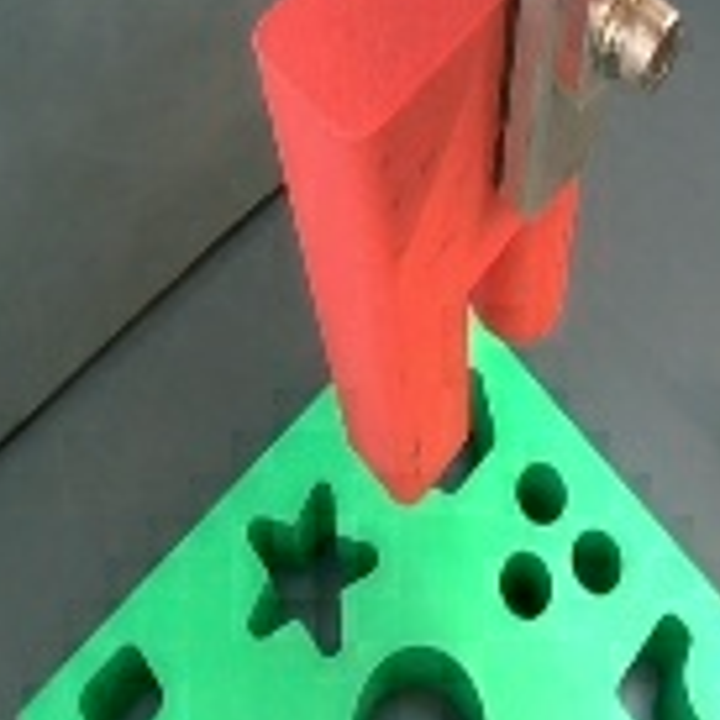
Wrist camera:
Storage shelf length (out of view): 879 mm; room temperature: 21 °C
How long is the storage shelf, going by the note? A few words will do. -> 879 mm
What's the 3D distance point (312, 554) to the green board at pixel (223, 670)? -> About 70mm.
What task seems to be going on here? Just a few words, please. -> Fitting a piece into a shaped hole
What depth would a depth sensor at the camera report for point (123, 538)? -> About 411mm.
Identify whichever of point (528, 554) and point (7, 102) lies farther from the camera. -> Point (7, 102).
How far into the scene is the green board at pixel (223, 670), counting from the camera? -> About 336mm.
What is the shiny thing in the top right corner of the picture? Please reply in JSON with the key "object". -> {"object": "a metal screw or bolt-like fitting"}
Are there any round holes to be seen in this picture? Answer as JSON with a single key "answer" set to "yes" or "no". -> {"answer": "yes"}
